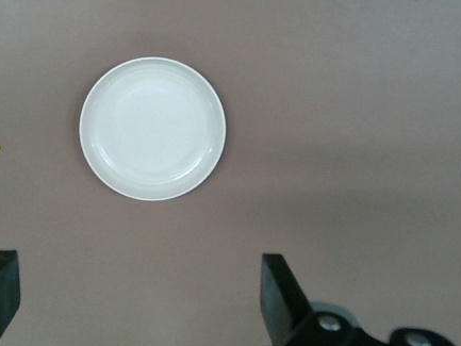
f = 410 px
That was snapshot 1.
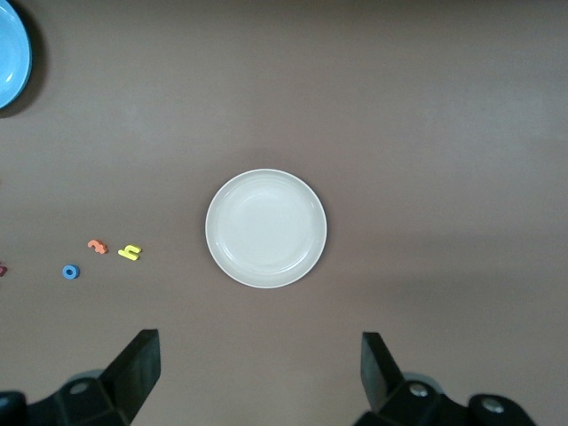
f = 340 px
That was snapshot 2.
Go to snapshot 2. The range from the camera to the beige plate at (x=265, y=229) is 583 mm.
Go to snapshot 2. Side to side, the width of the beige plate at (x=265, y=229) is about 200 mm.
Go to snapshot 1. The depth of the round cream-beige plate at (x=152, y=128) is 580 mm.
